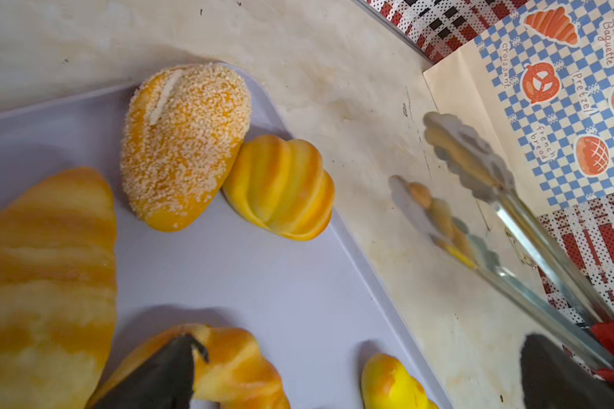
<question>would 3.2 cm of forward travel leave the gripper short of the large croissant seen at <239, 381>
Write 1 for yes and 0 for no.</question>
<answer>1</answer>
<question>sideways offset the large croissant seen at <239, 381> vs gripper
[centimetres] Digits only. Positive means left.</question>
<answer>6.2</answer>
